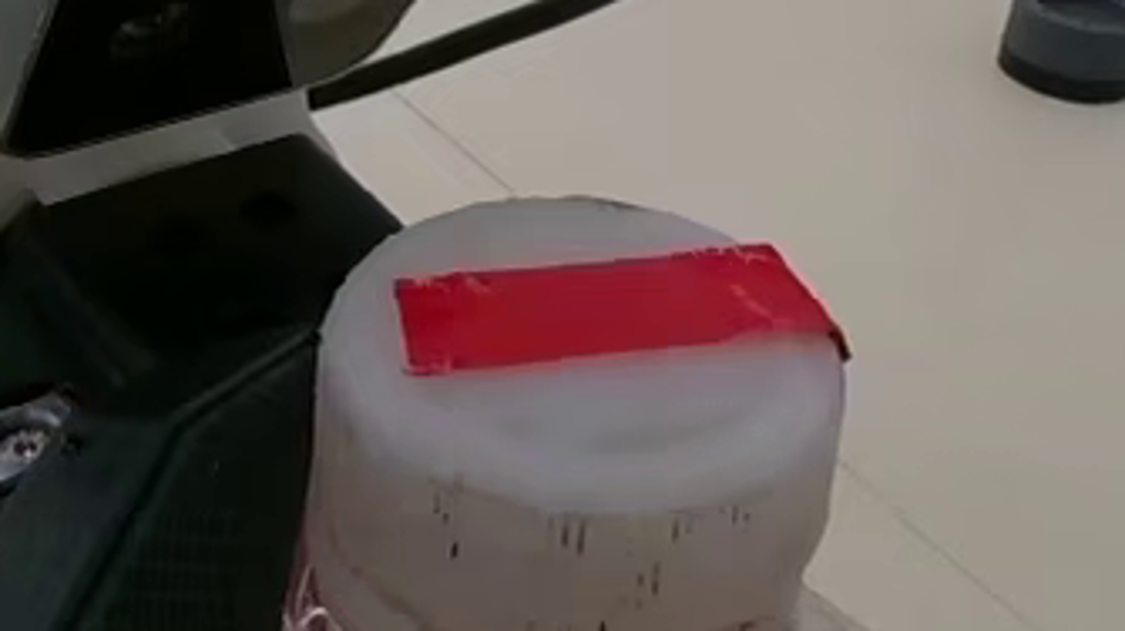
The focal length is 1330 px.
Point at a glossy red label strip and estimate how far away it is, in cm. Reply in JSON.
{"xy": [693, 297], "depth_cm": 10.8}
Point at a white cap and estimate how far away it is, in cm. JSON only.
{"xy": [559, 545], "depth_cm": 9.2}
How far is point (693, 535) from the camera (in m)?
0.093
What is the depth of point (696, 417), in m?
0.097
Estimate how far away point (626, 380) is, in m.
0.099
